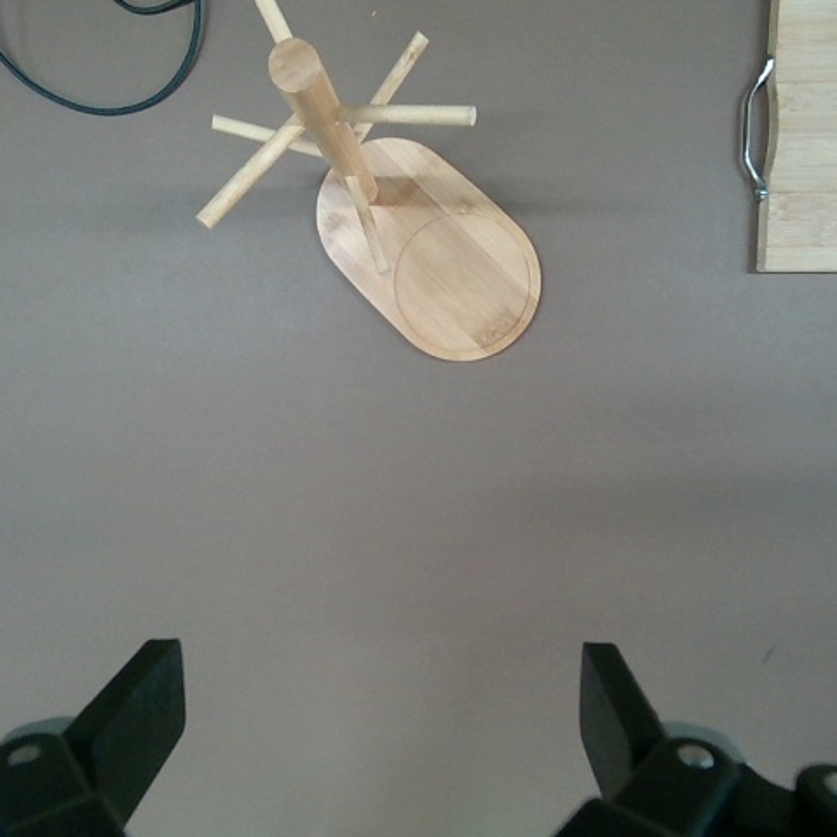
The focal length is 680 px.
**Question:** How far would my fingertips travel in a straight line to get to the thick central post in cm?
**Answer:** 27.3 centimeters

